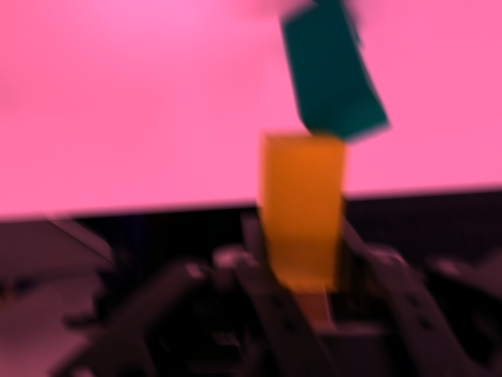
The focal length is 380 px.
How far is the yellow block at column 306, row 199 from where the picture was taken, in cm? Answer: Around 15 cm.
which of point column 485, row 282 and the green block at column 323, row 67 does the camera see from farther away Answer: The green block at column 323, row 67 is the more distant one.
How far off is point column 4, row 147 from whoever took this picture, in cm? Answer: Around 25 cm.
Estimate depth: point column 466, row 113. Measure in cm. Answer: Approximately 27 cm.
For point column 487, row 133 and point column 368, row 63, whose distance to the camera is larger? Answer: Point column 487, row 133, by depth.
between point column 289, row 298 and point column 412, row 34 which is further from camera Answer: Point column 412, row 34 is more distant.
